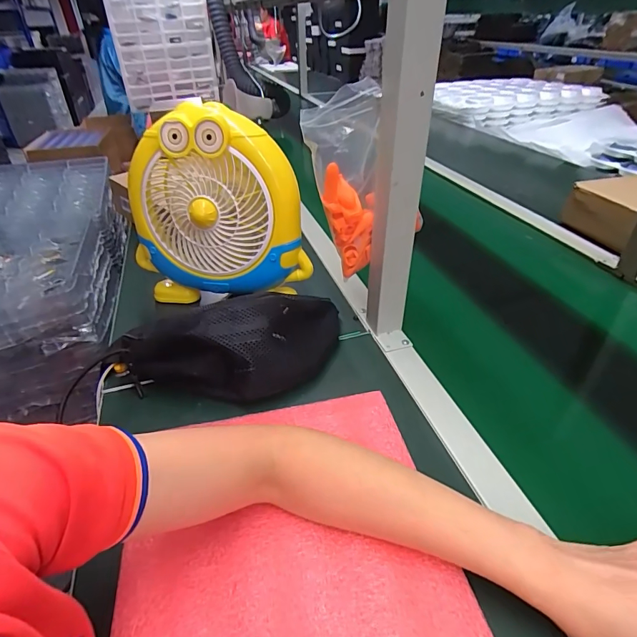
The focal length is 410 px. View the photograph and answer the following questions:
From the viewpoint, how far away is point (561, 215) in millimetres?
823

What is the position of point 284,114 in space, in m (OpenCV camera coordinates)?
(-0.137, -0.811, 1.596)

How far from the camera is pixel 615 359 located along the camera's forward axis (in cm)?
67.5

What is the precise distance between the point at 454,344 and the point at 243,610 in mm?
407

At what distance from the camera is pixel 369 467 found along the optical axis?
328mm

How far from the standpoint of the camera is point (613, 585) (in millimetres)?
279

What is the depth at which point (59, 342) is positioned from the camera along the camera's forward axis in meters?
0.57

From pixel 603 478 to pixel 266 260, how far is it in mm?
511

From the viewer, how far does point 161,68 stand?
1897mm

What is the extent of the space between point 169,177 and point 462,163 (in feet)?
4.14

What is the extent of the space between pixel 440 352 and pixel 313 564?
34.0cm

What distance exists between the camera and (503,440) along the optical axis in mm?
575

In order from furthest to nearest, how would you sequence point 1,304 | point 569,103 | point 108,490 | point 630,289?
1. point 569,103
2. point 630,289
3. point 1,304
4. point 108,490

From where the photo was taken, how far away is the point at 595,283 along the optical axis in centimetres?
70.3

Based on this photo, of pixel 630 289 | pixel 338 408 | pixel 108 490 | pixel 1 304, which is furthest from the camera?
pixel 630 289

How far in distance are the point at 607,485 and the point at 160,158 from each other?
0.70 meters

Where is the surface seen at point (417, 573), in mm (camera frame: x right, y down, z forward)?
(75, 194, 320)

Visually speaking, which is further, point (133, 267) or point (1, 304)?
point (133, 267)

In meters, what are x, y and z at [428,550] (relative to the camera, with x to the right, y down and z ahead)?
(0.082, 0.174, 0.315)

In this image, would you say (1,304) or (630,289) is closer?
(1,304)

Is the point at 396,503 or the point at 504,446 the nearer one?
the point at 396,503

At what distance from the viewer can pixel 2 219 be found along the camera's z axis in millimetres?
790

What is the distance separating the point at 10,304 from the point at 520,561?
63.1 cm
